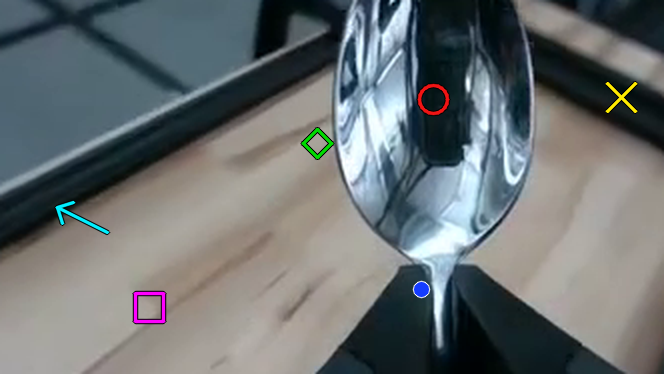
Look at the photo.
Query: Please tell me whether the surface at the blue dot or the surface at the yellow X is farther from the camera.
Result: The surface at the yellow X.
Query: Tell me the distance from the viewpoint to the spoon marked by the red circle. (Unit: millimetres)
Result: 106 millimeters.
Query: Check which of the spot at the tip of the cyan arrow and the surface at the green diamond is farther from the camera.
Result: The surface at the green diamond.
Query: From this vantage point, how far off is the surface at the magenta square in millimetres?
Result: 372 millimeters.
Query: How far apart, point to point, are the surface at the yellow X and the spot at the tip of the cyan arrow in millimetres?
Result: 505 millimeters.
